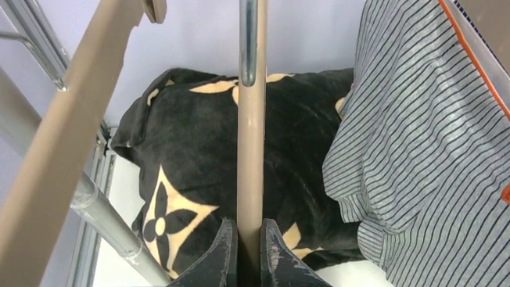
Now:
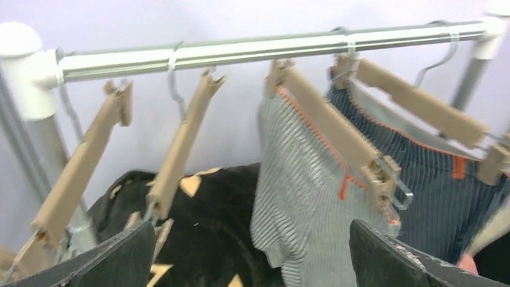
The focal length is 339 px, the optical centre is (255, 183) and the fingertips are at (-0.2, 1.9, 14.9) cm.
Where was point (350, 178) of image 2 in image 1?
out of view
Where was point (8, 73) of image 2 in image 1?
out of view
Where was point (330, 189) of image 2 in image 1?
[476, 167]
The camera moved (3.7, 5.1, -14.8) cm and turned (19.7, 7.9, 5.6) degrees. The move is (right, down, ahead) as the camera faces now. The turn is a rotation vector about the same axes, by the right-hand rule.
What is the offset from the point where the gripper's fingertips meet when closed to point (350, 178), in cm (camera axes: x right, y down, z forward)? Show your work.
In image 1: out of view, so can't triangulate
Estimated depth ≈ 34.2 cm
Right of the camera = (x − centre x) × depth / focal length = (350 − 255) × 34.2 / 339 = 9.6 cm
Down from the camera = (y − centre y) × depth / focal length = (178 − 183) × 34.2 / 339 = -0.5 cm
From the fingertips = (right, down, depth) − fingertips = (9.6, -0.5, 34.2) − (-0.2, 1.9, 14.9) = (9.8, -2.4, 19.3) cm
If I closed now, would that point be between the fingertips? no
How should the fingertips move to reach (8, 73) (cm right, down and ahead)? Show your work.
In image 1: out of view, so can't triangulate
Estimated depth ≈ 21.9 cm
Right of the camera ≈ -16.2 cm
Down from the camera ≈ -7.2 cm
From the fingertips = (right, down, depth) − fingertips = (-16.2, -7.2, 21.9) − (-0.2, 1.9, 14.9) = (-16.0, -9.1, 7.0) cm
If I closed now, would that point be between the fingertips? no
